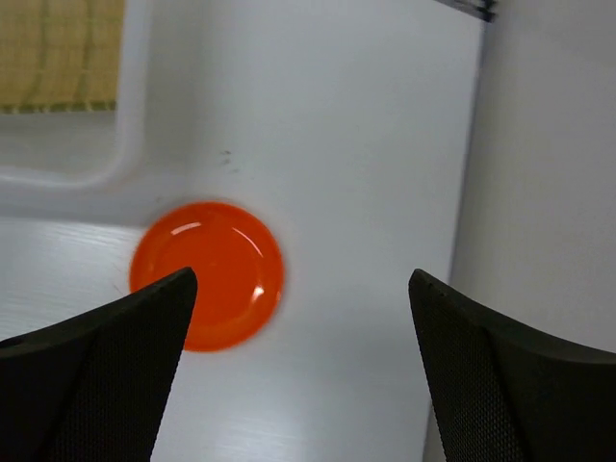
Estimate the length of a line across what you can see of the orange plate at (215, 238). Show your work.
Real size: about 15.1 cm
Opposite edges: (161, 219), (261, 325)
Apparent size = sqrt((261 - 161)^2 + (325 - 219)^2) = 146 px
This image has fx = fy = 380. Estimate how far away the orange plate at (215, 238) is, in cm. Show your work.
Distance from the camera = focal length * real size / apparent size = 380 * 15.1 / 146 = 39.3 cm
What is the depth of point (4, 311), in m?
0.35
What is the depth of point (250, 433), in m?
0.39
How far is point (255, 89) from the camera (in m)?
0.43
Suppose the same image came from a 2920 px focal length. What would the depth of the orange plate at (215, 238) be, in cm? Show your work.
Distance from the camera = focal length * real size / apparent size = 2920 * 15.1 / 146 = 302.0 cm
